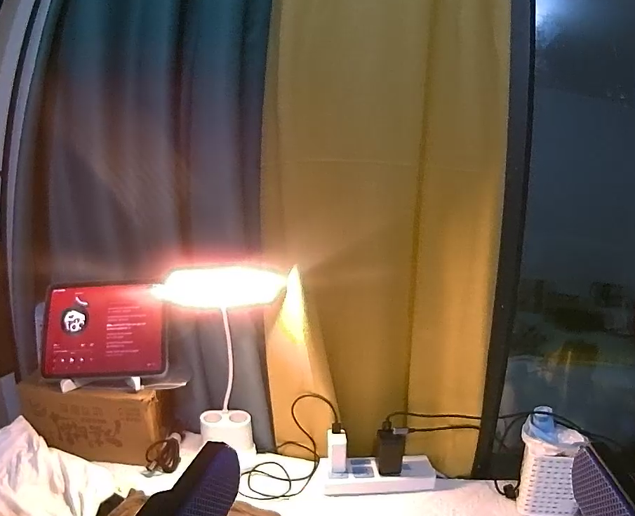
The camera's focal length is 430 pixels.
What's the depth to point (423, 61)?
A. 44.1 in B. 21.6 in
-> B. 21.6 in
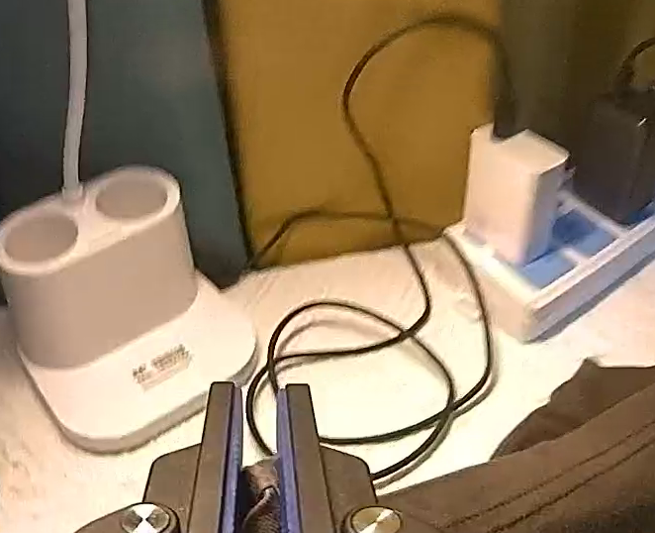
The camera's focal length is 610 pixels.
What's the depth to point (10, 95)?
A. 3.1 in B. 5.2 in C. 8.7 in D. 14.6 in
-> C. 8.7 in
